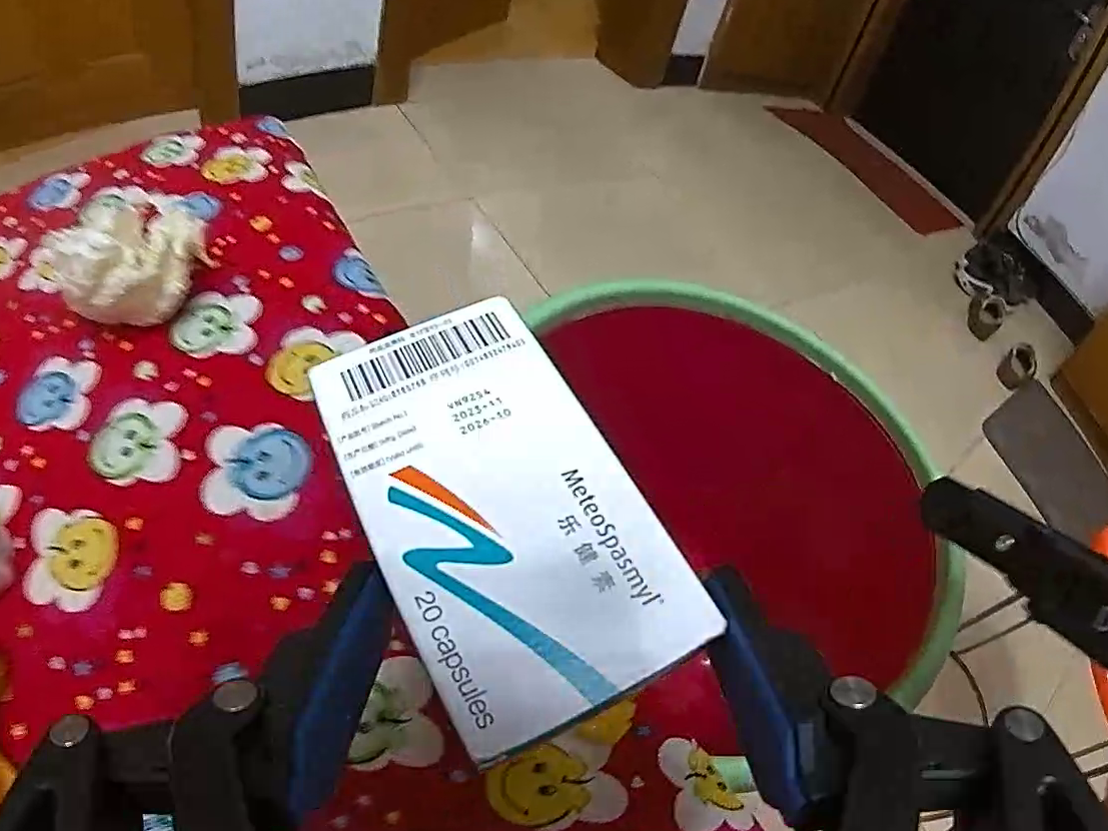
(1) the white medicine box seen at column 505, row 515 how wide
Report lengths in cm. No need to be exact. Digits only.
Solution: 5
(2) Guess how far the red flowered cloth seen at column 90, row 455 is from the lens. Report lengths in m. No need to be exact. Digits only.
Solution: 0.17
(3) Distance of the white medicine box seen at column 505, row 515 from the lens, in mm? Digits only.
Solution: 110
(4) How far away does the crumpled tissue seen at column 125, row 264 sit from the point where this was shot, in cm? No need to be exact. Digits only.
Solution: 18
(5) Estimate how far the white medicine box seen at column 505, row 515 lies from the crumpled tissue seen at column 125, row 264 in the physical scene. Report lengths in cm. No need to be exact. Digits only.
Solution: 18
